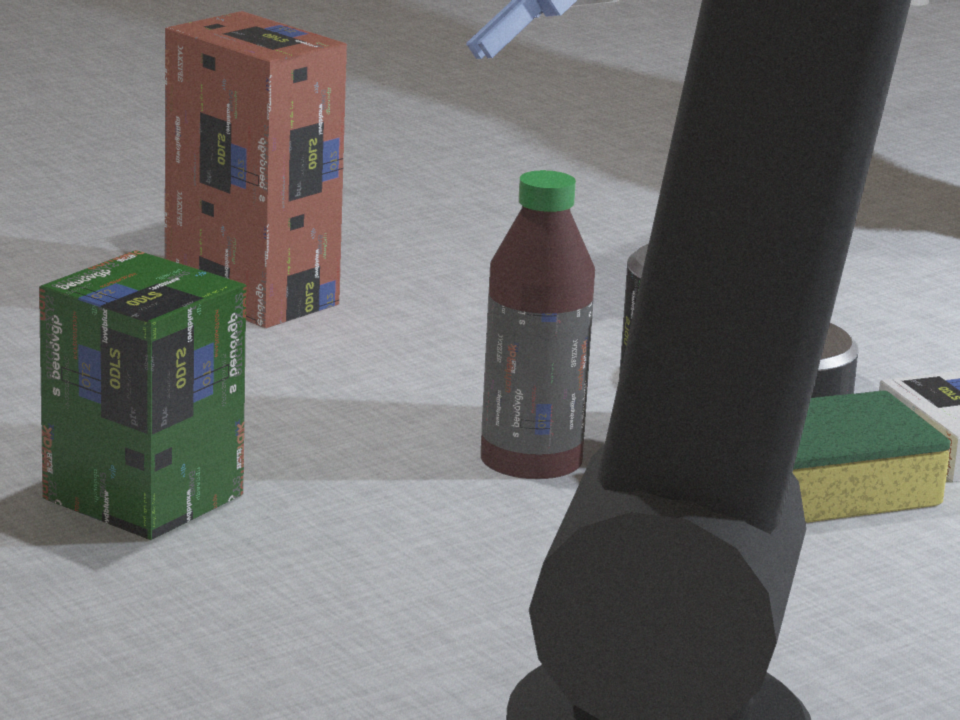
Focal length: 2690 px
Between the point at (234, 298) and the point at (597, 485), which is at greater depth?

point at (234, 298)

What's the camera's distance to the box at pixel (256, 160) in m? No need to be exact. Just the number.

1.6

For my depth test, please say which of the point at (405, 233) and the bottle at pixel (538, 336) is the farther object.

point at (405, 233)

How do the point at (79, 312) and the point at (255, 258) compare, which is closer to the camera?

point at (79, 312)

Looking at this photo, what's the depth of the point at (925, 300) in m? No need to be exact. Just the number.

1.8

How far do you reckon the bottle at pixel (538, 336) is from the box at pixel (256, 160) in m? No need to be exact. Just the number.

0.3

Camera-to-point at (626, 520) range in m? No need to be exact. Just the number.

1.1

